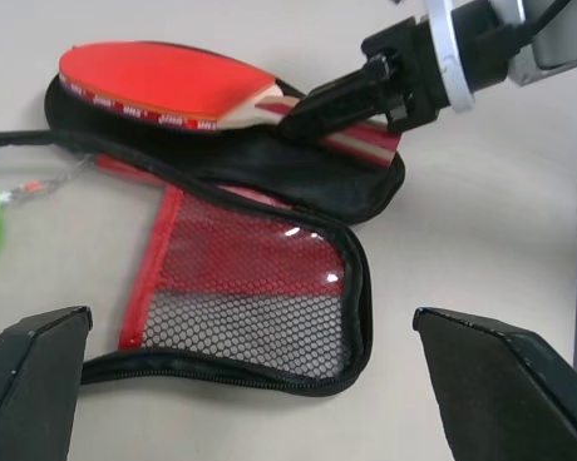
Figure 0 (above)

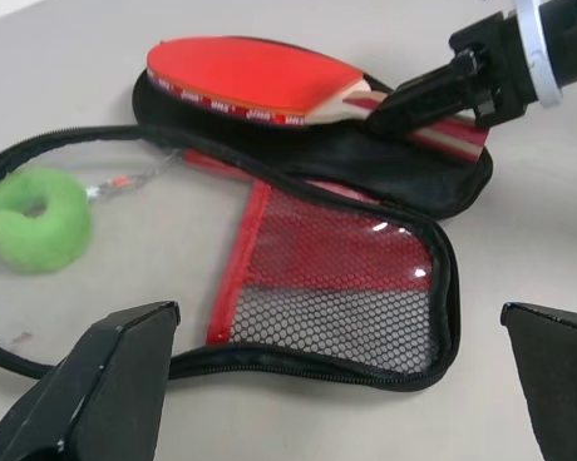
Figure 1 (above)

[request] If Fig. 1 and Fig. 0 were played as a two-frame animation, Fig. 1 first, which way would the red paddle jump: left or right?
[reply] left
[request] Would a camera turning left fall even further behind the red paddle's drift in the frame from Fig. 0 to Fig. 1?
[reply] yes
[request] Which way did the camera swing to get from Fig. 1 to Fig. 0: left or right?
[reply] right
